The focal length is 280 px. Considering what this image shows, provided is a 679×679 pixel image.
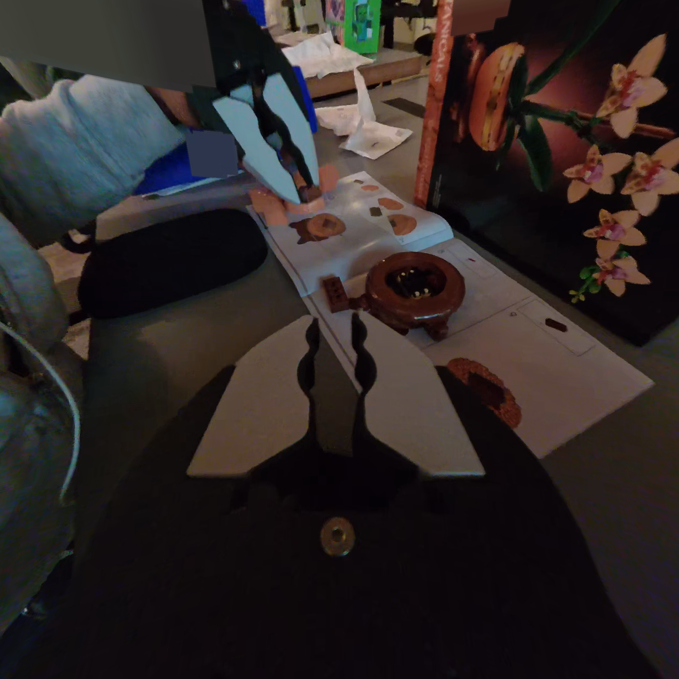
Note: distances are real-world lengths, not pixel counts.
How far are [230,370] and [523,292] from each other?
0.253m

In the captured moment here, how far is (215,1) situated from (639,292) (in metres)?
0.363

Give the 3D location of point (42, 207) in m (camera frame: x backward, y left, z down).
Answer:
(-0.280, 0.291, -0.130)

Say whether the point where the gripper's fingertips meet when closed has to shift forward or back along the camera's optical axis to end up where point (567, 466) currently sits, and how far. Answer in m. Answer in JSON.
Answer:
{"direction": "forward", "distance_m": 0.019}

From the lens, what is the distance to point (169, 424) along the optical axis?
7.4cm

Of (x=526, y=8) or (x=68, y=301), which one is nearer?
(x=526, y=8)

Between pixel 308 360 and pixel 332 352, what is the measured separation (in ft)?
0.412

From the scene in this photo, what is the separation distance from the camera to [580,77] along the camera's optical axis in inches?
6.71

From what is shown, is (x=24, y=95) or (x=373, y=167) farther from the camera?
(x=24, y=95)

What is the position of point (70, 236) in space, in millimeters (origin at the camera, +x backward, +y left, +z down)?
(-873, 823, -317)

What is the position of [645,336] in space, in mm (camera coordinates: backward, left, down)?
(-196, -210, -2)

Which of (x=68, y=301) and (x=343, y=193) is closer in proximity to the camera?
(x=68, y=301)

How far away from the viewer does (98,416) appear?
205 mm

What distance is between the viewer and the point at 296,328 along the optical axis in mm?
114

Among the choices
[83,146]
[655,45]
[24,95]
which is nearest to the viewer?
[655,45]

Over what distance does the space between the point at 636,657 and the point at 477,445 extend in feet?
0.117

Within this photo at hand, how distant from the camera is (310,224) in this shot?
337 mm

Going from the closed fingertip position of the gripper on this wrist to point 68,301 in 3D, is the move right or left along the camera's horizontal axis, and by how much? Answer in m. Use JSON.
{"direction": "left", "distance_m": 0.287}

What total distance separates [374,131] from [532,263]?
38.5 centimetres

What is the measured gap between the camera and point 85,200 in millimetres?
288

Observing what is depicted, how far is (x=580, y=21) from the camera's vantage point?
161 millimetres

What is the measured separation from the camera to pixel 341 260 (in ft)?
0.923

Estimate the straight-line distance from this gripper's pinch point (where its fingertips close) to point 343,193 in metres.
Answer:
0.298

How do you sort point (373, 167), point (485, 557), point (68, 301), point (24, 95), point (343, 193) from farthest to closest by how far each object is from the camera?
1. point (24, 95)
2. point (373, 167)
3. point (343, 193)
4. point (68, 301)
5. point (485, 557)

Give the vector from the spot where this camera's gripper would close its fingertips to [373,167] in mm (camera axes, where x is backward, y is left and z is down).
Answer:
(-277, -52, -243)

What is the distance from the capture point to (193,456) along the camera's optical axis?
6.6 centimetres

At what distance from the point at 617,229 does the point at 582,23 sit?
0.118 m
